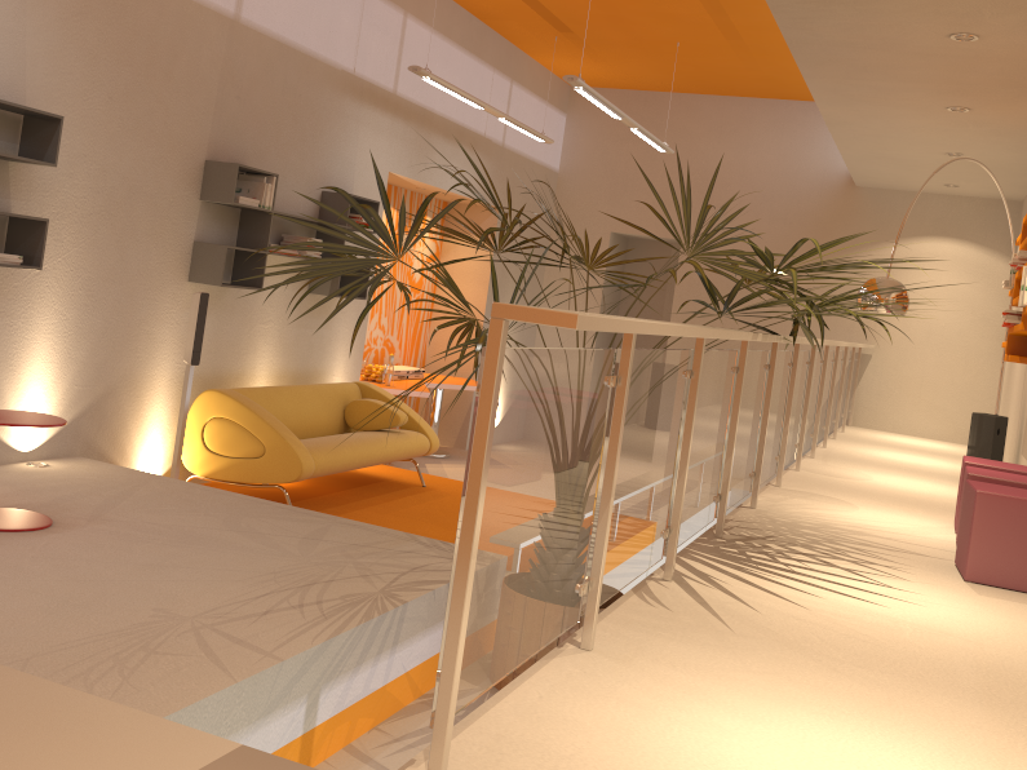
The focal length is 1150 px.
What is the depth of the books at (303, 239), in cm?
829.2
